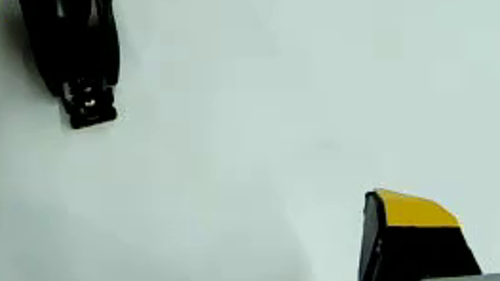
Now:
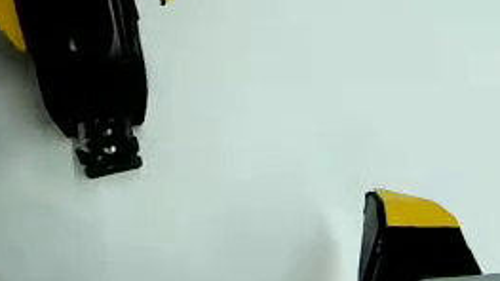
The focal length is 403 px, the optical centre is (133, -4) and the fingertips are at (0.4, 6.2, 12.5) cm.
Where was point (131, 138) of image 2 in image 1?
[107, 92]
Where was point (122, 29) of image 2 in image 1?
[99, 4]
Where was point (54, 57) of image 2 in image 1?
[43, 25]
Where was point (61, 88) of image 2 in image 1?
[50, 52]
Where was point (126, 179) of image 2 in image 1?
[106, 135]
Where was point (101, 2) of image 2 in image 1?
out of view
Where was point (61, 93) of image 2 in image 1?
[50, 57]
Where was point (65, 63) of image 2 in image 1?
[53, 29]
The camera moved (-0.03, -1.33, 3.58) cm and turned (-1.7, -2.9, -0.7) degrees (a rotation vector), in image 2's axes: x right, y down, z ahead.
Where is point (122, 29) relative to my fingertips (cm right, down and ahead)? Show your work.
In image 1: (99, 4)
Lens distortion: small
Corrected for the turn = (99, 4) rotated by (1.7, 2.9, 0.7) degrees = (119, -8)
Shift in y = -8 - 29 = -37 px
Pixels from centre = -8 - (-4) = -4 px
Depth = (focal length × move down - pixels from centre × move ahead) / shift = (403 × (-1.33) - (-4) × 3.58) / (-37) = (-535.99 - (-14.32)) / (-37) = -521.67 / (-37) = 14.1 cm
Right of the camera = (x - centre x) × depth / focal length = (122 - 133) × 14.1 / 403 = -0.4 cm
Down from the camera = (y - centre y) × depth / focal length = (29 - (-4)) × 14.1 / 403 = 1.2 cm
Offset = (right, down, depth) - fingertips = (-0.4, 1.2, 14.1) - (0.4, 6.2, 12.5) = (-0.8, -5.0, 1.6) cm
If I closed now, would that point be between the fingertips? no
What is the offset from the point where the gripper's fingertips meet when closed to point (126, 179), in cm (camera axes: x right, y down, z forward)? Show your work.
In image 1: (106, 135)
Lens distortion: too large to triangulate
Depth by eye ≈ 15.6 cm
Right of the camera ≈ -0.3 cm
Down from the camera ≈ 7.7 cm
Offset = (right, down, depth) - fingertips = (-0.3, 7.7, 15.6) - (0.4, 6.2, 12.5) = (-0.7, 1.5, 3.1) cm
If I closed now, would that point be between the fingertips? no
